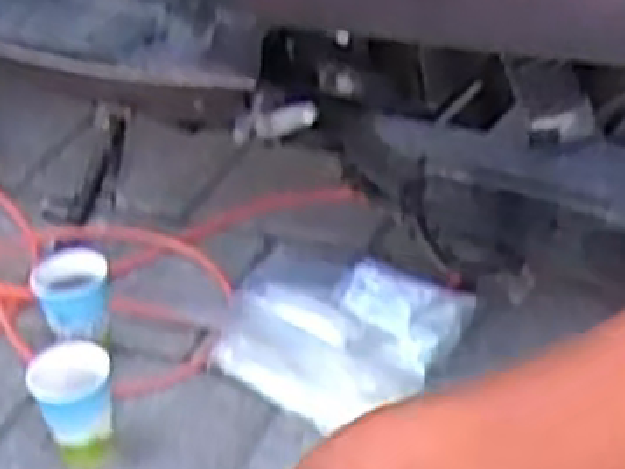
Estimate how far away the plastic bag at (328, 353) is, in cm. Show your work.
Opposite edges: (231, 301), (429, 375)
Real span ≈ 21.9 cm
Apparent span = √((429 − 231)² + (375 − 301)²) = 211 px
Focal length ≈ 1260 px
Depth = focal length × real span / apparent span = 1260 × 21.9 / 211 = 130.8 cm
